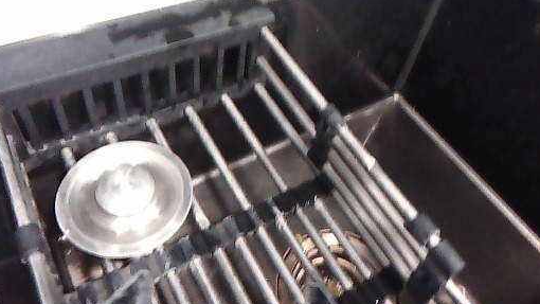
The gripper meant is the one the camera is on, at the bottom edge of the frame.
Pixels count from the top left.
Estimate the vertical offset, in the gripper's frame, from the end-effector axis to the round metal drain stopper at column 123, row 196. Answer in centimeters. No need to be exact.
down by 13 cm
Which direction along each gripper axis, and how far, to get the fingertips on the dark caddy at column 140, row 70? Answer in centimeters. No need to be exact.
left by 9 cm, then down by 7 cm, then forward by 24 cm
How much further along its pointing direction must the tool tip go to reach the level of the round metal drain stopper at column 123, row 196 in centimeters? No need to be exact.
17 cm
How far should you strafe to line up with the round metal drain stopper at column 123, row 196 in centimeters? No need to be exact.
left by 9 cm
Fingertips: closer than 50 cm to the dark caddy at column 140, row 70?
yes
